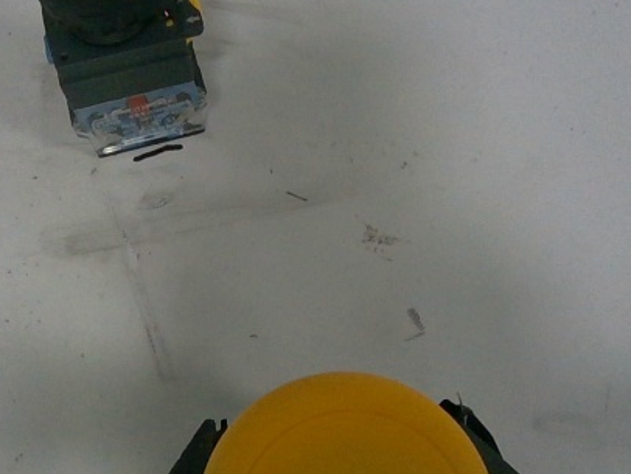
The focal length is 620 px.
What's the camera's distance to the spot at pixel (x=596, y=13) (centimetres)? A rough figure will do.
21
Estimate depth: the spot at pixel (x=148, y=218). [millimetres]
174
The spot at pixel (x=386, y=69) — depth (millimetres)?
196
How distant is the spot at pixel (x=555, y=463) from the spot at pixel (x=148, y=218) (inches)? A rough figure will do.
5
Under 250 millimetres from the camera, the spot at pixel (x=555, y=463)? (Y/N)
Y
